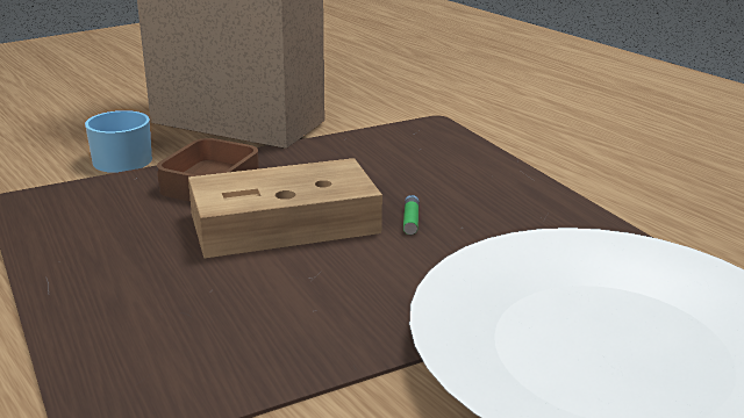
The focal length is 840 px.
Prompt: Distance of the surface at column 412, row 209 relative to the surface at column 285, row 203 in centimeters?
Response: 9.6

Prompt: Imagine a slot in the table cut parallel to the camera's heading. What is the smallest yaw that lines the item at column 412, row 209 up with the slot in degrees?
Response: 3

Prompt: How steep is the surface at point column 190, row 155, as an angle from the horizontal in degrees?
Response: 89

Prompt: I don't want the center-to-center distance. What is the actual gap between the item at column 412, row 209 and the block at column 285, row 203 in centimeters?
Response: 1.5

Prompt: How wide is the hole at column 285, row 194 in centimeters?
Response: 1.4

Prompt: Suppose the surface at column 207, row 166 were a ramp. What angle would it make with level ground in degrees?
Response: 1

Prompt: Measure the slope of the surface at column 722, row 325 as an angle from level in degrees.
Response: 19

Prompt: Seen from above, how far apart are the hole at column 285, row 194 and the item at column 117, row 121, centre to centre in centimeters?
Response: 19.9

